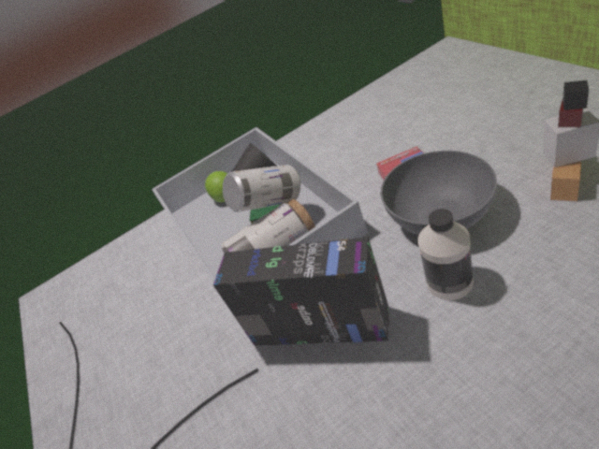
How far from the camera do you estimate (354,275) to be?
1.777 feet

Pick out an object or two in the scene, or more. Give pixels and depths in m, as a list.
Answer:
- bottle [446, 256]: 0.587 m

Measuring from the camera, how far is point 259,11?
4270mm

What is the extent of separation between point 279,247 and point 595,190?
497 millimetres

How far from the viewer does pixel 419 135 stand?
0.944 metres

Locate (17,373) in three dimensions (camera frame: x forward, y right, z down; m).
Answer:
(1.844, -1.126, 0.596)

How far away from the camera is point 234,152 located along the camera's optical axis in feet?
3.327

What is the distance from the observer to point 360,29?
10.717 feet

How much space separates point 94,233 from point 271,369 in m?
2.048

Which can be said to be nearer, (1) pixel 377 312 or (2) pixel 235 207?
(1) pixel 377 312

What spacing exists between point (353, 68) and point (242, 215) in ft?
7.233

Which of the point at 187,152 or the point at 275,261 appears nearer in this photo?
the point at 275,261

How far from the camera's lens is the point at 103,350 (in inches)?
30.73

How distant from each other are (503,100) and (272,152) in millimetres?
485

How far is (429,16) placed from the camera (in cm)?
307.8

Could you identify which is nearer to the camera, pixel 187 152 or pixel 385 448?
pixel 385 448

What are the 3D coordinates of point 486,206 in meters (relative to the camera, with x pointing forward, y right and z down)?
(0.667, 0.269, -0.026)

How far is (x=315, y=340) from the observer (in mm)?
655
